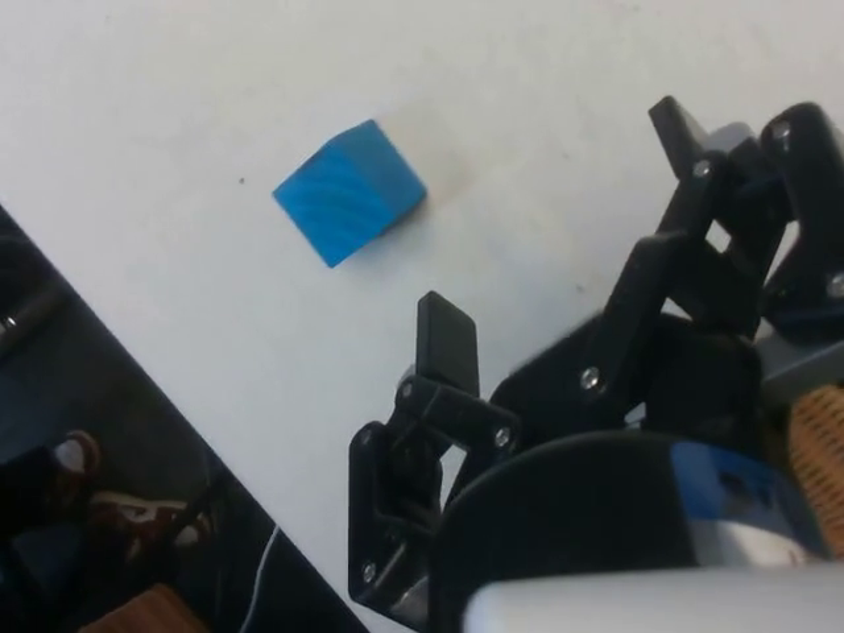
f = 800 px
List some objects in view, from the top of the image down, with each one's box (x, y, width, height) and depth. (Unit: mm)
- blue wooden cube: [273, 120, 153, 148]; 390 mm
- brown shoe: [88, 492, 123, 70]; 1789 mm

